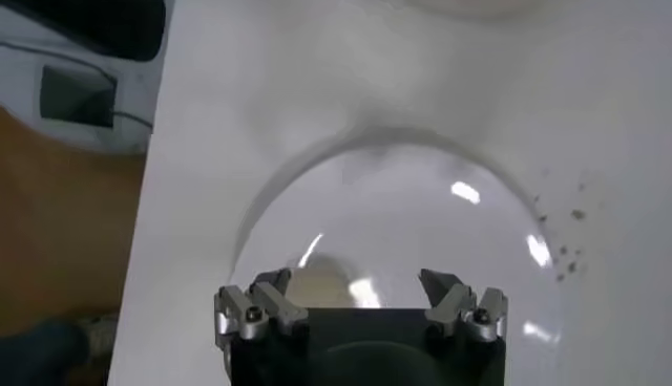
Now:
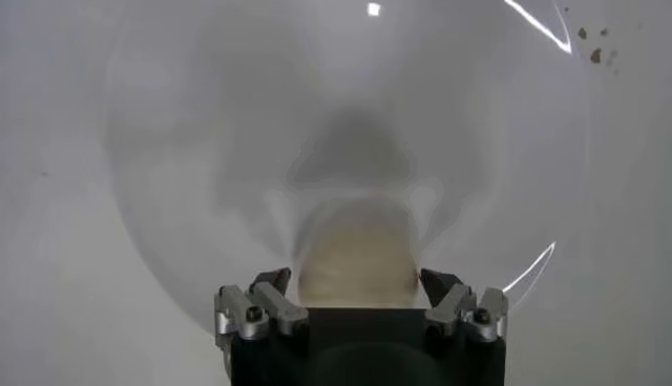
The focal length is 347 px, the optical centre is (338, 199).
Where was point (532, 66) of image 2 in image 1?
[525, 272]
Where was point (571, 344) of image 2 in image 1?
out of view
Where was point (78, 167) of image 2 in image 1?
[199, 297]
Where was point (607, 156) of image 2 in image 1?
[576, 339]
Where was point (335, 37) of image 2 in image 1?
[391, 233]
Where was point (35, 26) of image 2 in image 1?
[194, 200]
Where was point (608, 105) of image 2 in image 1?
[579, 301]
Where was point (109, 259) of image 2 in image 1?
[205, 366]
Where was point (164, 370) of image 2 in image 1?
out of view
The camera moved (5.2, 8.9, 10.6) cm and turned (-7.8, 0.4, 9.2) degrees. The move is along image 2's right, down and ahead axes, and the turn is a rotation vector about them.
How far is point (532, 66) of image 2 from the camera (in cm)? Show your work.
In image 1: (525, 272)
Lens distortion: small
With the camera's turn undone = (525, 272) rotated by (7.8, -0.4, -9.2) degrees = (525, 194)
Parallax in y = 194 − 66 = 128 px
Pixels from centre = 194 − 199 = -5 px
Depth = (focal length × move down − pixels from centre × move ahead) ÷ parallax = (347 × 8.9 − (-5) × 10.6) ÷ 128 = (3088.3 − (-53)) ÷ 128 = 3141.3 ÷ 128 = 24.5 cm
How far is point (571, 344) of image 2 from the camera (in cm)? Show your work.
In image 1: out of view, so can't triangulate
Estimated depth ≈ 28.1 cm
